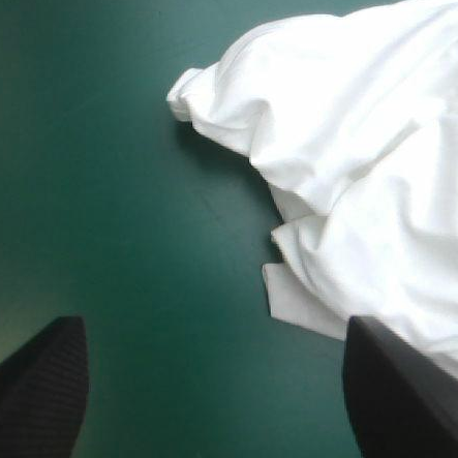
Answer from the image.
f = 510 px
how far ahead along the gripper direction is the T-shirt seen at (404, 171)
0.167 m
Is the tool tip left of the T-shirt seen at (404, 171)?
Yep
